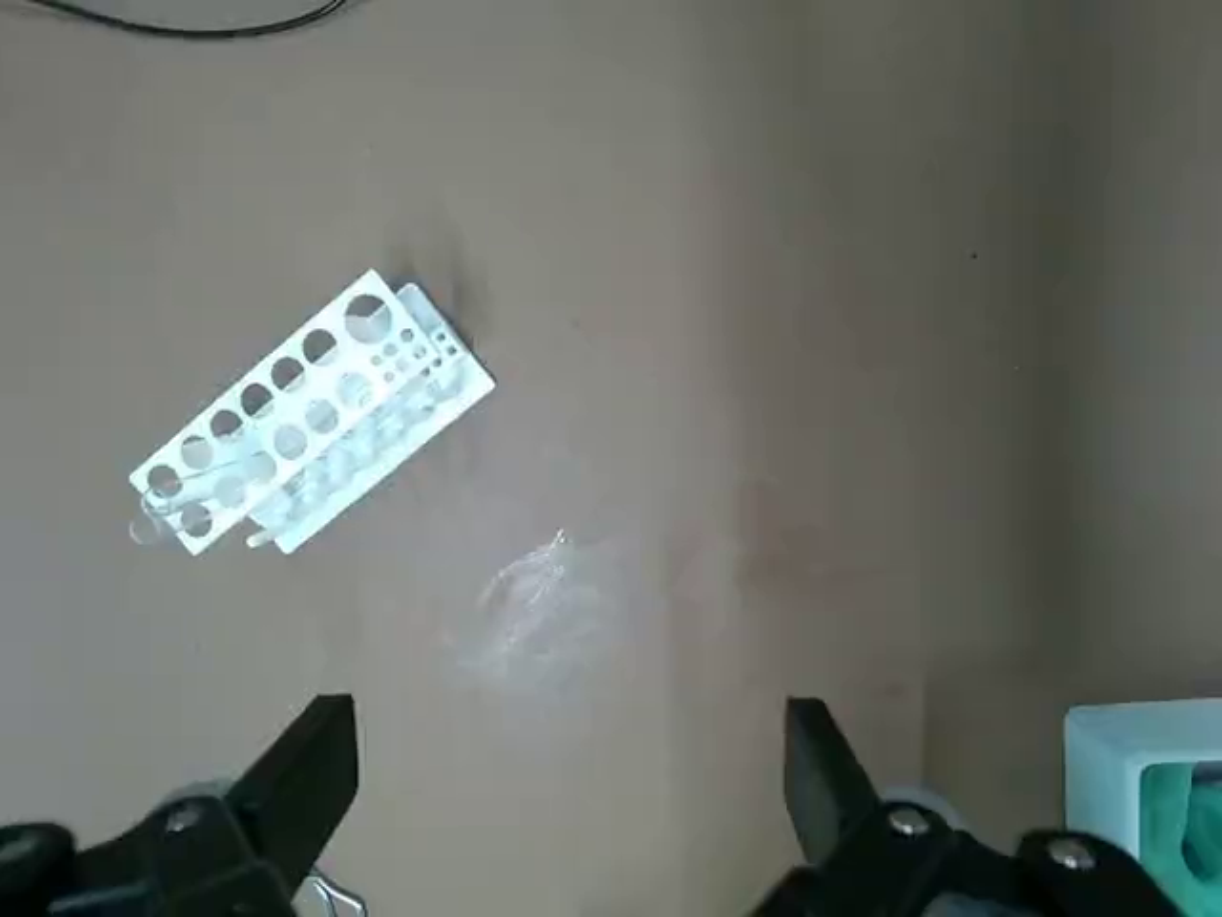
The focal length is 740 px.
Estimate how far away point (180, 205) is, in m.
0.563
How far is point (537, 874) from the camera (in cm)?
63.8
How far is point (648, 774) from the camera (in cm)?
61.9
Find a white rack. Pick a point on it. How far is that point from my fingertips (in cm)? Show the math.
Where the fingertips would meet: pixel (575, 709), depth ≈ 15.6 cm
White rack: pixel (304, 419), depth ≈ 48.4 cm
Ahead = object depth - fingertip depth = 48.4 - 15.6 = 32.8 cm
Right of the fingertips ≈ -19.5 cm
Down from the fingertips ≈ -8.3 cm
Total distance = √(ahead² + right² + down²) = √(32.8² + (-19.5)² + (-8.3)²) = 39.1 cm
